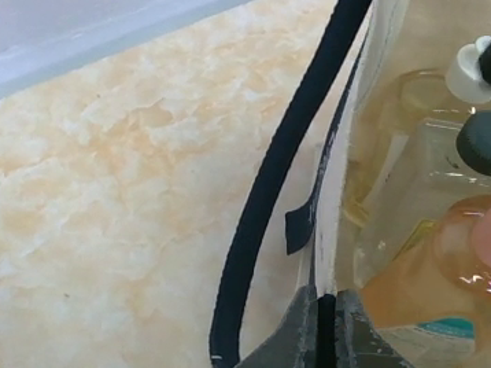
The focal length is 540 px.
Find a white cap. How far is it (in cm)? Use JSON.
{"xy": [464, 81], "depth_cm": 30.2}
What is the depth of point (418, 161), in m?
0.291
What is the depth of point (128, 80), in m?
0.474
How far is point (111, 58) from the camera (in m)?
0.481
